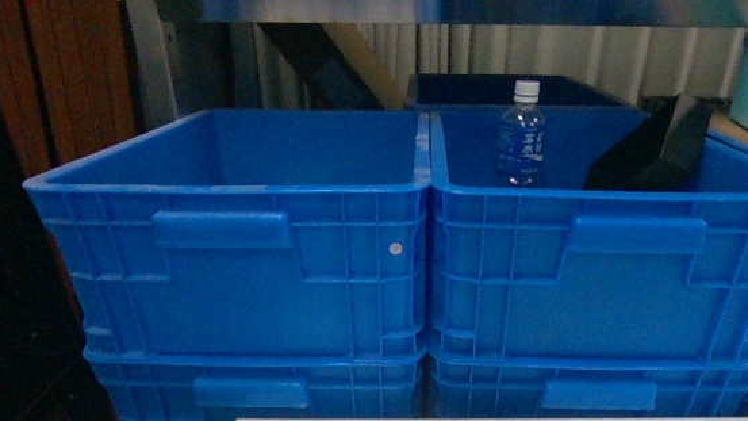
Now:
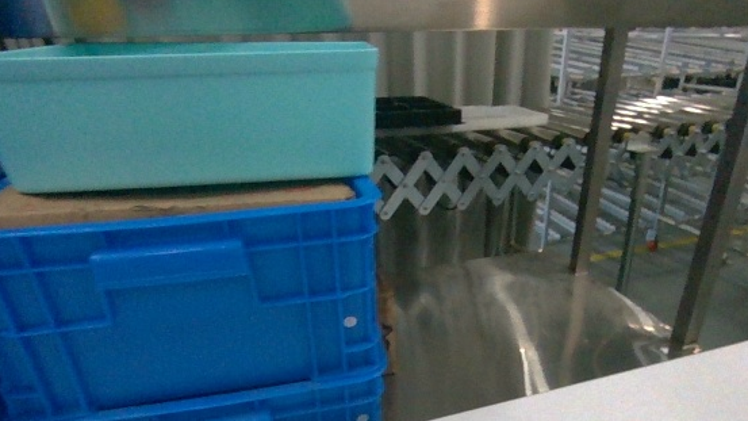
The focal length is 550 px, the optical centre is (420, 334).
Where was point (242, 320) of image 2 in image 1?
[667, 295]
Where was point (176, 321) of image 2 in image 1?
[612, 287]
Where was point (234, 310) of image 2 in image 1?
[664, 285]
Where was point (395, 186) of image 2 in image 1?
hidden
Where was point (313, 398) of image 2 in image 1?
[690, 378]
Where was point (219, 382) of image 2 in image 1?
[620, 349]
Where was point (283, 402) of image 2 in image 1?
[665, 378]
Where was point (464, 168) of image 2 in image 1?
hidden
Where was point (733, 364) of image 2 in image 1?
out of view
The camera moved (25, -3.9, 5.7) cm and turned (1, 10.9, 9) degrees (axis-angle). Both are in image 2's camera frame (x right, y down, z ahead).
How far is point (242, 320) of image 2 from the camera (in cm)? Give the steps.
Match in image 1: (667, 295)
Lens distortion: small
With the camera's turn undone = (667, 295) rotated by (-1, -10.9, -9) degrees = (542, 279)
Disparity in x = 542 − 242 = 300 px
Pixels from centre = 542 − 420 = 122 px
Depth = (focal length × move right − pixels from centre × move ahead) ÷ disparity = (550 × 25 − 122 × 5.7) ÷ 300 = (13750 − 695.4) ÷ 300 = 13054.6 ÷ 300 = 43.5 cm
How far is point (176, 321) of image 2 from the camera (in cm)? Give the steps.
Match in image 1: (612, 287)
Lens distortion: small
With the camera's turn undone = (612, 287) rotated by (-1, -10.9, -9) degrees = (492, 278)
Disparity in x = 492 − 176 = 316 px
Pixels from centre = 492 − 420 = 72 px
Depth = (focal length × move right − pixels from centre × move ahead) ÷ disparity = (550 × 25 − 72 × 5.7) ÷ 316 = (13750 − 410.4) ÷ 316 = 13339.6 ÷ 316 = 42.2 cm
